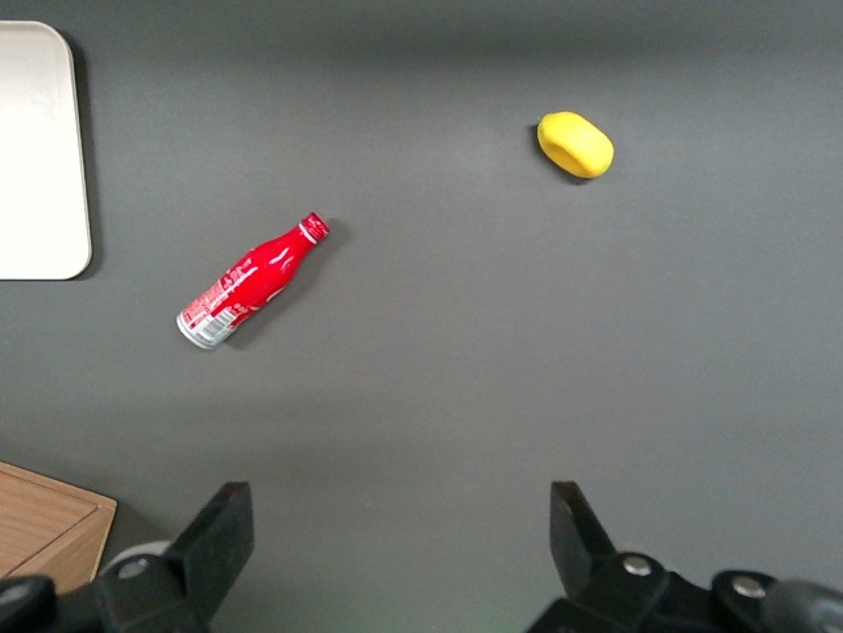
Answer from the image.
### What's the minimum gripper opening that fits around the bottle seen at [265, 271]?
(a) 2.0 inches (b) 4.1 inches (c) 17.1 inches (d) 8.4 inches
(a) 2.0 inches

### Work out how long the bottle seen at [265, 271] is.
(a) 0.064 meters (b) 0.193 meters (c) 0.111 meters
(b) 0.193 meters

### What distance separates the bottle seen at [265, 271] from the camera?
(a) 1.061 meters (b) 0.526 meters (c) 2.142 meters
(b) 0.526 meters

